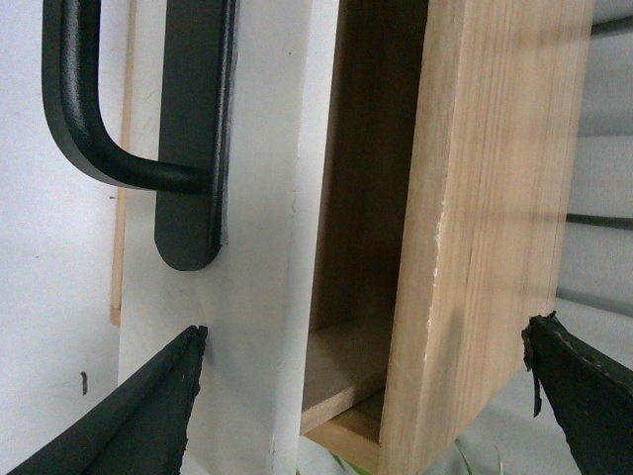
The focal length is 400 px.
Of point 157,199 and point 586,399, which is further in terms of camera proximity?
point 157,199

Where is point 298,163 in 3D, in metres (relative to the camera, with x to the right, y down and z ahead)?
(-0.004, -0.016, 0.083)

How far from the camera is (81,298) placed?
0.771 ft

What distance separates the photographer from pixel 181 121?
0.098 m

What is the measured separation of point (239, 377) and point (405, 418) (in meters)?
0.053

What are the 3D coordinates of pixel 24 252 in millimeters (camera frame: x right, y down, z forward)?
(-158, 6, 210)

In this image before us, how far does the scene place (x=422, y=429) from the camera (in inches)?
4.64

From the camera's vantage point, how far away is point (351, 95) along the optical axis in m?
0.205

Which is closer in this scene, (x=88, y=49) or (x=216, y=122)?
(x=88, y=49)

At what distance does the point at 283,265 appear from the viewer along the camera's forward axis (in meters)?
0.086

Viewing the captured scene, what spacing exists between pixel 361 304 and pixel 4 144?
0.681 ft

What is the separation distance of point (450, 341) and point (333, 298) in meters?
0.093

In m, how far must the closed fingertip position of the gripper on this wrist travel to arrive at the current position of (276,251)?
0.030

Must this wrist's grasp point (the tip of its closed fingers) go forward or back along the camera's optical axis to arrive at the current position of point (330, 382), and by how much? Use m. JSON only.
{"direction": "forward", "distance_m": 0.042}

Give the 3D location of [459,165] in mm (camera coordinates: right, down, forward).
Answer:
(42, -22, 116)

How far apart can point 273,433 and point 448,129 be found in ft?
0.299

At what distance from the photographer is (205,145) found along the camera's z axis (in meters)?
0.093

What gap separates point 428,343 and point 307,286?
4.5cm

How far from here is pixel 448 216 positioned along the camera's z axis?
113mm

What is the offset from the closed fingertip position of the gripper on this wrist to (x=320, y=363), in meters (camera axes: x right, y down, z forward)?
(-0.006, 0.027, 0.058)

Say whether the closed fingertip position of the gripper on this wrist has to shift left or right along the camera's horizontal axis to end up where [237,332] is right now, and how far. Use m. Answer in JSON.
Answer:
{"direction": "left", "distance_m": 0.027}

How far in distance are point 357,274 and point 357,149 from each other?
0.231 ft

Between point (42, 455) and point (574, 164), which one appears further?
point (574, 164)

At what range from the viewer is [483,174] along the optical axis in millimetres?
134

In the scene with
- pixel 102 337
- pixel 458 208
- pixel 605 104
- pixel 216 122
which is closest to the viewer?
pixel 216 122

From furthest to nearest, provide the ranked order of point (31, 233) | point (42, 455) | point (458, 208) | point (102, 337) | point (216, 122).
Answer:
point (102, 337) → point (31, 233) → point (458, 208) → point (216, 122) → point (42, 455)

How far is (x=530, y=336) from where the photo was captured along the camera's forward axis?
0.328 ft
